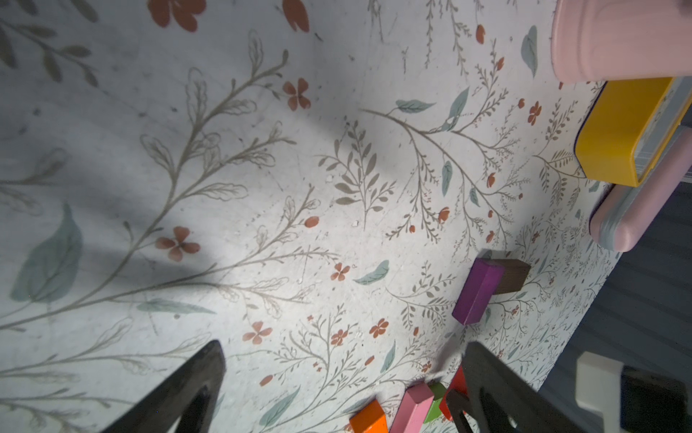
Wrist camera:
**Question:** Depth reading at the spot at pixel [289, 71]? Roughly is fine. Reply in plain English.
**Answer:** Roughly 0.10m from the viewpoint.

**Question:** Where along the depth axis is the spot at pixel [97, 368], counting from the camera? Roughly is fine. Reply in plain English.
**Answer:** Somewhere near 0.10m.

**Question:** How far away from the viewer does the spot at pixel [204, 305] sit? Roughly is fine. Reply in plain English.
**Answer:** The depth is 0.11m.

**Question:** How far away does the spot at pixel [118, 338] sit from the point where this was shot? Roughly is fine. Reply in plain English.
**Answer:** It's roughly 0.10m from the lens.

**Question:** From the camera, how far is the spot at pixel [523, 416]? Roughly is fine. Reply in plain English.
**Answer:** About 0.07m.

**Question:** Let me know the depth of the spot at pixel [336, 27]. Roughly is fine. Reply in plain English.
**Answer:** Its depth is about 0.10m.

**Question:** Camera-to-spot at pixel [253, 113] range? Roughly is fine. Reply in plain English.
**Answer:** Maybe 0.10m.

